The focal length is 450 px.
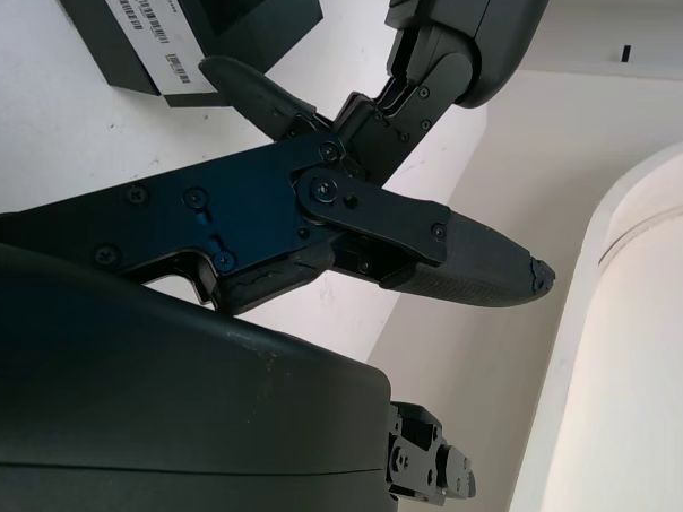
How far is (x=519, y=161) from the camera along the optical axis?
1199mm

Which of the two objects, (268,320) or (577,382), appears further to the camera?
(577,382)

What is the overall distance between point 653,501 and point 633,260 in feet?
1.566

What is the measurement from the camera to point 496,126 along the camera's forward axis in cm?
130.0

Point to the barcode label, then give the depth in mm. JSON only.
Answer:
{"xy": [153, 40], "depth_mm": 203}

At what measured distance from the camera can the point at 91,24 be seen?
212 millimetres

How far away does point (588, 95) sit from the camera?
1255 millimetres

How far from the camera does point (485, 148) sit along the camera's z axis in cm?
126.3

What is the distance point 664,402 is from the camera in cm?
74.6

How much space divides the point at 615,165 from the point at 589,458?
726 millimetres

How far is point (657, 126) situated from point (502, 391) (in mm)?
812

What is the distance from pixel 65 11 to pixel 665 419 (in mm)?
943

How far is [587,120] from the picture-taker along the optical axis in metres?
1.203

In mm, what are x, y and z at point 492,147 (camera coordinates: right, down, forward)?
(432, -310, 1257)

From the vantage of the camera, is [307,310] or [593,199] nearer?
[307,310]

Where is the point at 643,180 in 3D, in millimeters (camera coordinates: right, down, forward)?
(583, -146, 831)

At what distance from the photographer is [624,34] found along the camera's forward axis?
54.08 inches

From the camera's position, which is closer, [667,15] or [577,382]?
[577,382]
